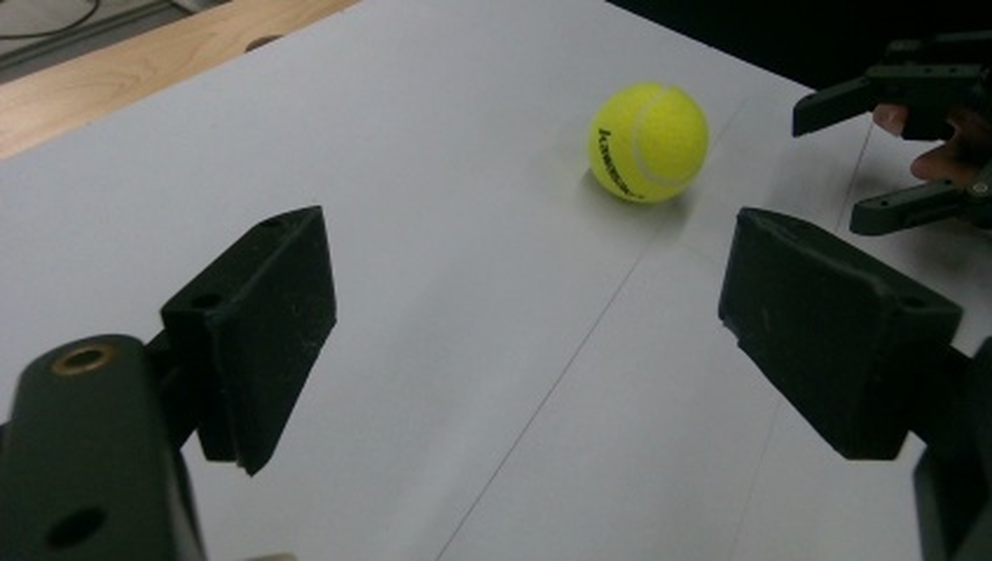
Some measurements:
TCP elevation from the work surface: 12 centimeters
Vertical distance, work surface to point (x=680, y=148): 5 centimeters
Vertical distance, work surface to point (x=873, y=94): 7 centimeters
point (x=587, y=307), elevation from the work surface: 0 centimeters
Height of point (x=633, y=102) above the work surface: 6 centimeters
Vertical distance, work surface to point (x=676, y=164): 4 centimeters
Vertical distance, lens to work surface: 21 centimeters
